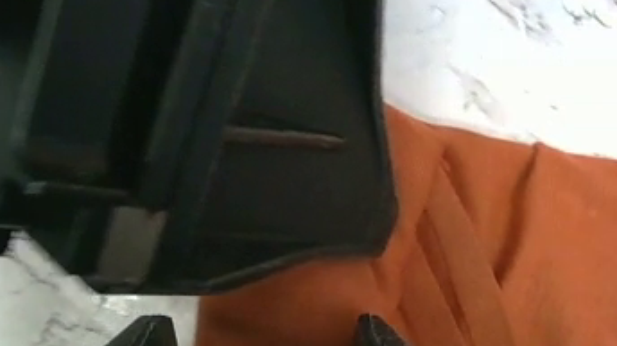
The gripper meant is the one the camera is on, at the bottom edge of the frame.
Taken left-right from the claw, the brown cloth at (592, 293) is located 3.1 in to the right.
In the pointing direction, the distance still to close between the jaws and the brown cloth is 0.7 in.
